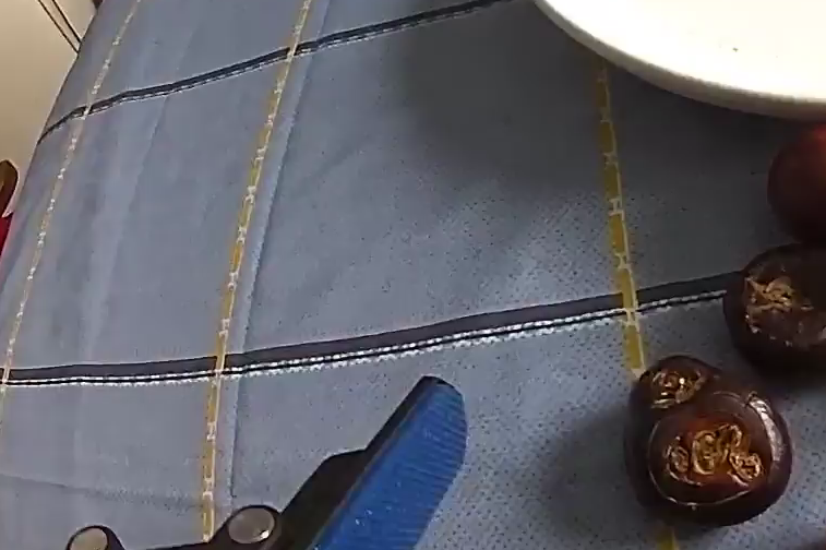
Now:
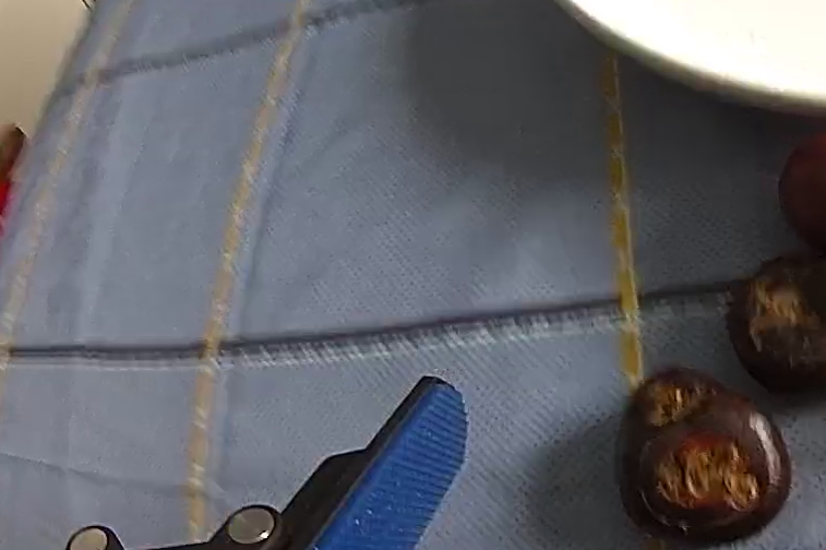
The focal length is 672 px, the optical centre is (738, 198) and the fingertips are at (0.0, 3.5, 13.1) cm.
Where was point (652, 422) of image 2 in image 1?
[657, 407]
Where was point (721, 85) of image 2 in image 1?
[707, 90]
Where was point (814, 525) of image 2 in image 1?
[817, 501]
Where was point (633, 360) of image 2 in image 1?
[635, 353]
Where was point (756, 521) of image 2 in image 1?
[762, 498]
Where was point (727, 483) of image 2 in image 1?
[732, 462]
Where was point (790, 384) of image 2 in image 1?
[787, 367]
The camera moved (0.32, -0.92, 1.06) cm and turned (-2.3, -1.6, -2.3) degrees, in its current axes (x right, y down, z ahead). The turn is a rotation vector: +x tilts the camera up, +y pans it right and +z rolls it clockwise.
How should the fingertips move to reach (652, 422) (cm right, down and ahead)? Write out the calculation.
In image 1: (657, 407)
Lens distortion: small
Corrected for the turn = (657, 407) rotated by (2.3, 1.6, 2.3) degrees = (669, 374)
Shift in y = 374 - 422 = -48 px
Pixels from centre = 374 - 198 = 176 px
Depth = (focal length × move down - pixels from centre × move ahead) / shift = (672 × (-0.92) - 176 × 1.06) / (-48) = (-618.24 - 186.56) / (-48) = -804.8 / (-48) = 16.8 cm
Right of the camera ≈ -2.3 cm
Down from the camera ≈ 5.8 cm
Offset = (right, down, depth) - fingertips = (-2.3, 5.8, 16.8) - (0.0, 3.5, 13.1) = (-2.3, 2.3, 3.7) cm
Between the fingers? no
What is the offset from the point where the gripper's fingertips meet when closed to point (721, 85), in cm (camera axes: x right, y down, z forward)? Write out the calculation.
In image 1: (707, 90)
Lens distortion: small
Corrected for the turn = (707, 90) rotated by (2.3, 1.6, 2.3) degrees = (731, 61)
Shift in y = 61 - 85 = -24 px
Pixels from centre = 61 - 198 = -137 px
Depth = (focal length × move down - pixels from centre × move ahead) / shift = (672 × (-0.92) - (-137) × 1.06) / (-24) = (-618.24 - (-145.22)) / (-24) = -473.02 / (-24) = 19.7 cm
Right of the camera = (x - centre x) × depth / focal length = (721 - 738) × 19.7 / 672 = -0.5 cm
Down from the camera = (y - centre y) × depth / focal length = (85 - 198) × 19.7 / 672 = -3.3 cm
Offset = (right, down, depth) - fingertips = (-0.5, -3.3, 19.7) - (0.0, 3.5, 13.1) = (-0.5, -6.8, 6.6) cm
Between the fingers? no
